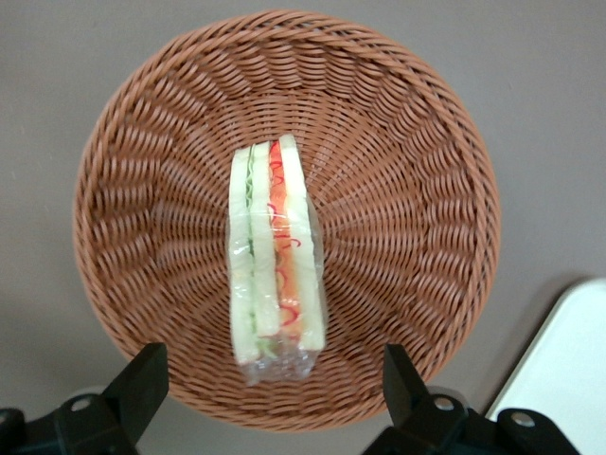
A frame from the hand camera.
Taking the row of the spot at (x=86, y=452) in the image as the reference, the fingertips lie above it.
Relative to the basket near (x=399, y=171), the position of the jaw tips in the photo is lower.
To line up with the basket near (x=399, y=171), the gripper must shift right.
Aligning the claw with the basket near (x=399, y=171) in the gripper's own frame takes 8 centimetres right and 8 centimetres up.
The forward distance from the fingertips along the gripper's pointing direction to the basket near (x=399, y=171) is 13 centimetres.
